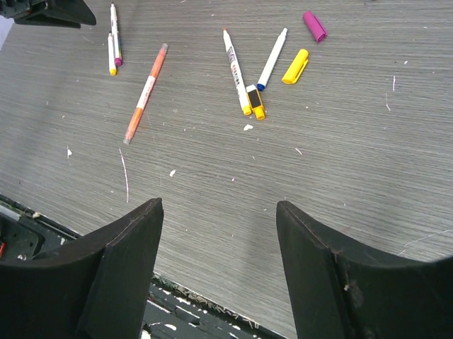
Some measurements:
For someone facing the lens head-on, which arm, left or right, would have to reach across their body to touch the magenta cap at (313, 24)?
(A) left (B) right

B

Does moving the magenta cap at (313, 24) to the image centre require decreasing its x-coordinate?
(A) no (B) yes

B

